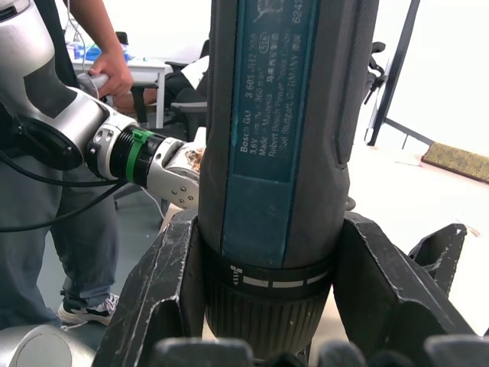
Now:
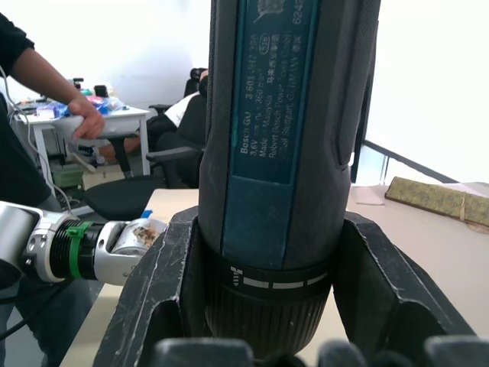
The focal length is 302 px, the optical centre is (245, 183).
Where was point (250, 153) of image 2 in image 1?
moved
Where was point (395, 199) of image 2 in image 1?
[432, 163]
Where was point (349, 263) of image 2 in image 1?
on the gripper
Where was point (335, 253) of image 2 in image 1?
on the gripper
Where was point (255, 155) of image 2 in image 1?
moved
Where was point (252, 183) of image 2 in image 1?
moved
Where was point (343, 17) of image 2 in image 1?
on the gripper
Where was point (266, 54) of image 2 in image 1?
moved
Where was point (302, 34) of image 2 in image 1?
on the gripper
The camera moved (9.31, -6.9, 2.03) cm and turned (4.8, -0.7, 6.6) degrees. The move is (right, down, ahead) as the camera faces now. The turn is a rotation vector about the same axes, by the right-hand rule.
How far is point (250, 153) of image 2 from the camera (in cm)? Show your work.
Same point in image 1: it moved, so can't triangulate
Depth by eye ~ 6.3 cm
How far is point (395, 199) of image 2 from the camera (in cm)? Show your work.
Same point in image 1: (432, 163)
Lens distortion: small
Without the rotation = (432, 163) rotated by (-4.8, 0.7, -6.6) degrees = (434, 167)
Parallax in x = 434 - 395 = 39 px
Pixels from centre = 434 - 245 = 189 px
Depth = (focal length * move right - pixels from centre * move ahead) / parallax = (302 * 9.31 - 189 * 2.03) / 39 = (2811.62 - 383.67) / 39 = 2427.95 / 39 = 62.3 cm
